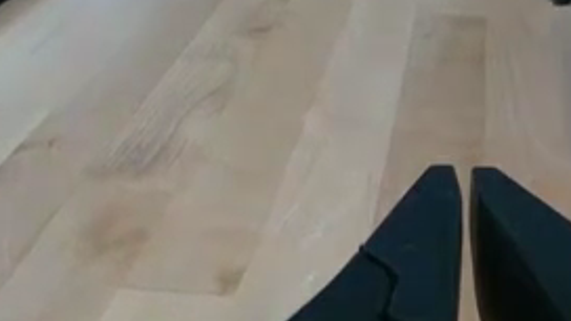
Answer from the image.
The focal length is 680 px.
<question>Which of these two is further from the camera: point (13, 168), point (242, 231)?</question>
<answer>Point (13, 168) is further away.</answer>
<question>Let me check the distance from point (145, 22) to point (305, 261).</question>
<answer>About 0.255 meters, straight-line.</answer>
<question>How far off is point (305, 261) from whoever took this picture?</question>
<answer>I'd say 0.290 meters.</answer>
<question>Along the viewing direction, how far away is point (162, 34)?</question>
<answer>Looks like 0.462 meters.</answer>
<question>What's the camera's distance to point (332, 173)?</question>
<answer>Maybe 0.332 meters.</answer>
